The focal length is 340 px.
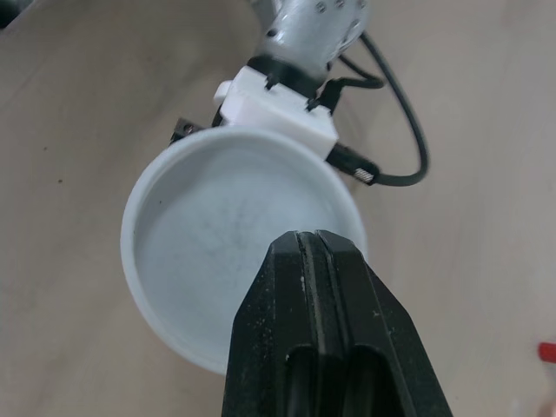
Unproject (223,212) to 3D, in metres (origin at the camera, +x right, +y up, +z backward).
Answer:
(-0.017, -0.001, -0.107)

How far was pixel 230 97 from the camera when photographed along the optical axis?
132 millimetres

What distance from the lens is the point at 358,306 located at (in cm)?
6.2

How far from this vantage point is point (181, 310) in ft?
0.323

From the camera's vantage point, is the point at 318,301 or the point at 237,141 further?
the point at 237,141

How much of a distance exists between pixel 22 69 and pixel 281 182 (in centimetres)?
20.4

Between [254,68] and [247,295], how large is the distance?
0.154m

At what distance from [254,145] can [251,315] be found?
0.055 m

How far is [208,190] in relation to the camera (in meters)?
0.103

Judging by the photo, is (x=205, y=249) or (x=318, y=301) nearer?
(x=318, y=301)

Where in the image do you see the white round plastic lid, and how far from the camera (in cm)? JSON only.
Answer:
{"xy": [217, 234], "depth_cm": 10.6}

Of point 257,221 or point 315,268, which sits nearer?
point 315,268

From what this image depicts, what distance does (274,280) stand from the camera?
67 mm

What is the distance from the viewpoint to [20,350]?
0.189 meters

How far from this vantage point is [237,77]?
0.485ft

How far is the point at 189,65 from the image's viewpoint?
0.251 m

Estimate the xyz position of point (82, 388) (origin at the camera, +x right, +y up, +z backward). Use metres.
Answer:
(-0.114, -0.104, -0.197)

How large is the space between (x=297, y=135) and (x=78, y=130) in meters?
0.161
